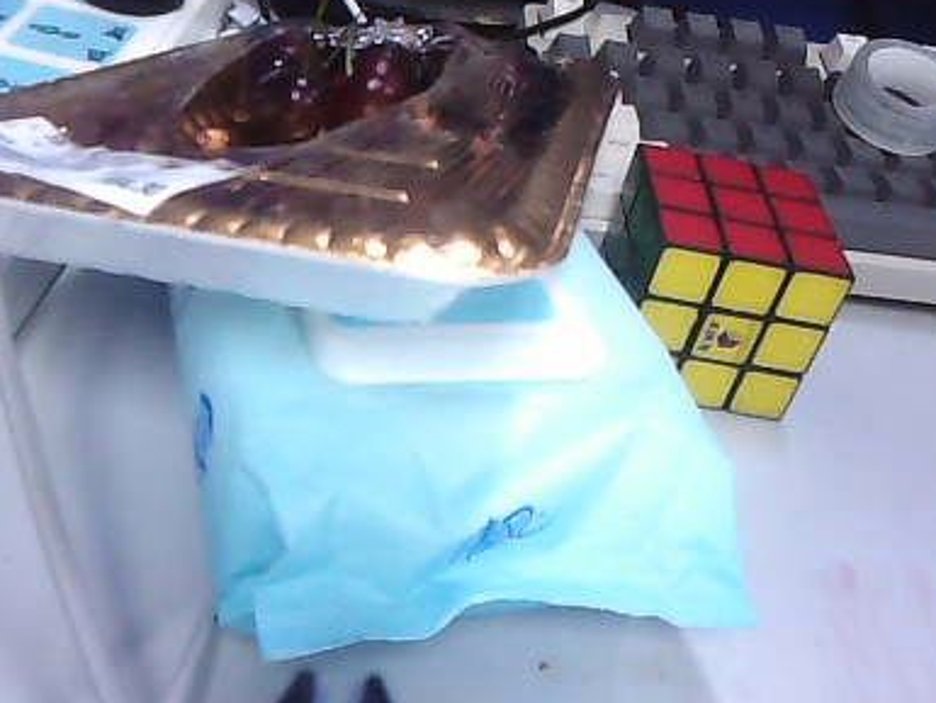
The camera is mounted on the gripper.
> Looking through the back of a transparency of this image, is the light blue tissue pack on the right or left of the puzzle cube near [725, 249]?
right
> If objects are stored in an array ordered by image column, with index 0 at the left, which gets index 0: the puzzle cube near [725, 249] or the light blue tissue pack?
the light blue tissue pack
